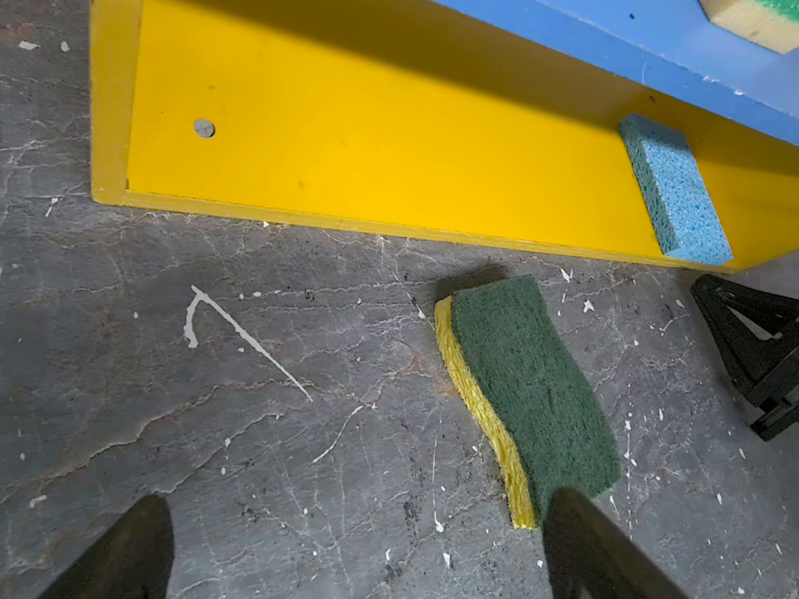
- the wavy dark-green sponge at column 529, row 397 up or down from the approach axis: Down.
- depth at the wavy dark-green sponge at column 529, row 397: 23.9 cm.
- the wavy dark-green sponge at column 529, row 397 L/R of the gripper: Right.
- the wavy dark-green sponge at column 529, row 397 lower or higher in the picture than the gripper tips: Higher.
